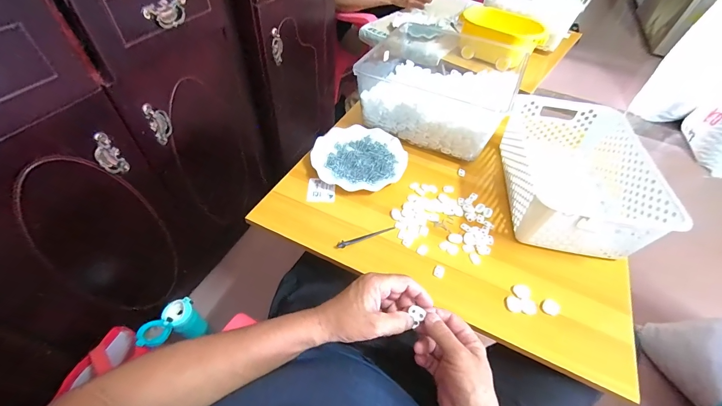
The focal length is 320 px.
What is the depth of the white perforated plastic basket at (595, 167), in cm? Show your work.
Edges: (511, 220), (692, 220)
Physical span ≈ 32.6 cm
Apparent span = 692 - 511 = 181 px
Distance = focal length * physical span / apparent span = 320 * 32.6 / 181 = 57.6 cm
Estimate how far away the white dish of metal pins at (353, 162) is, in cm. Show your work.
Edges: (310, 158), (408, 158)
Physical span ≈ 19.5 cm
Apparent span = 408 - 310 = 98 px
Distance = focal length * physical span / apparent span = 320 * 19.5 / 98 = 63.7 cm
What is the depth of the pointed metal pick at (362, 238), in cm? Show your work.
Edges: (335, 247), (395, 227)
Physical span ≈ 10.4 cm
Apparent span = sqrt((395 - 335)^2 + (247 - 227)^2) = 63 px
Distance = focal length * physical span / apparent span = 320 * 10.4 / 63 = 52.8 cm
